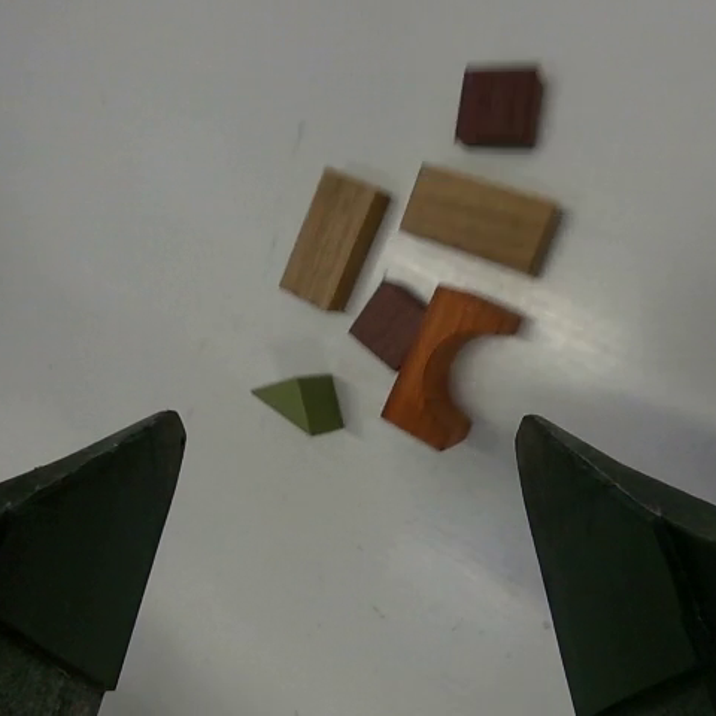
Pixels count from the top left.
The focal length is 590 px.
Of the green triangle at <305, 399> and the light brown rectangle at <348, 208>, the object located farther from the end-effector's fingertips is the light brown rectangle.
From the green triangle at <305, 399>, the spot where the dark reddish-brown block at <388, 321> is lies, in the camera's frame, 3.6 cm to the right, 3.4 cm up and 0.5 cm back.
